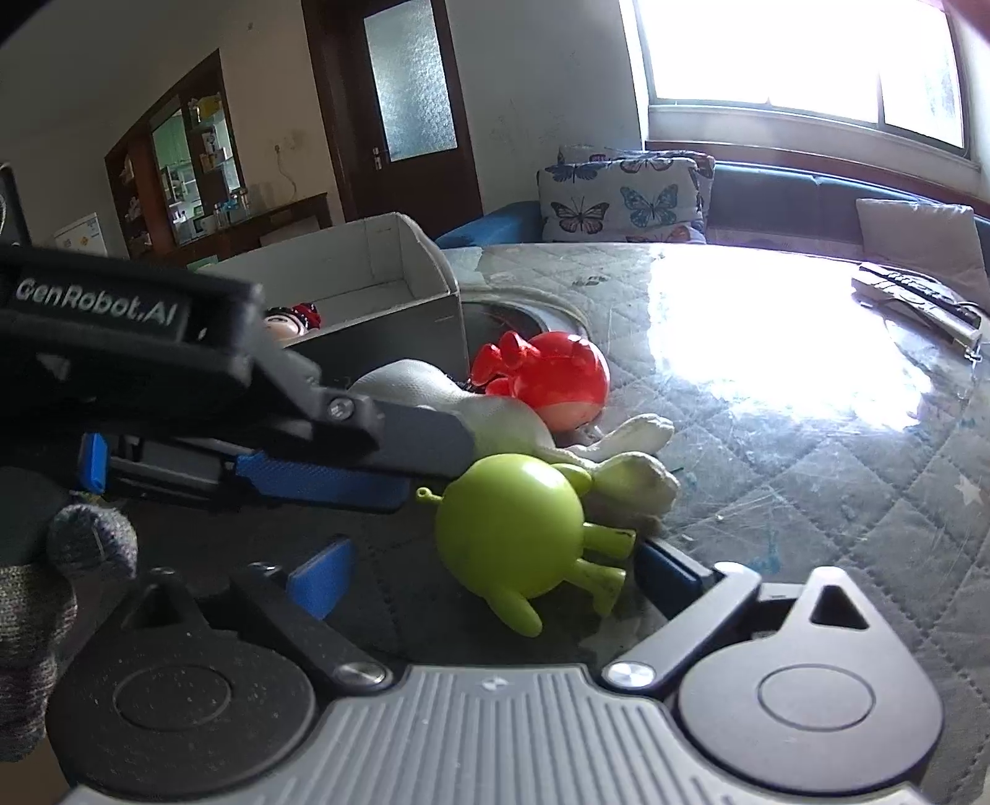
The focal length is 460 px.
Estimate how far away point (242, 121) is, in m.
2.112
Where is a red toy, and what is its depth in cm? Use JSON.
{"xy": [558, 373], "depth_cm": 19.9}
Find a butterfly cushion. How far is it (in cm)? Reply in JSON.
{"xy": [637, 199], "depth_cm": 141.8}
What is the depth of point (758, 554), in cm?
15.6
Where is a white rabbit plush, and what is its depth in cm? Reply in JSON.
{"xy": [630, 476], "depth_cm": 15.5}
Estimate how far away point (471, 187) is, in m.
2.013
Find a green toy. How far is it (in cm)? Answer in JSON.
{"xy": [513, 535], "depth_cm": 11.6}
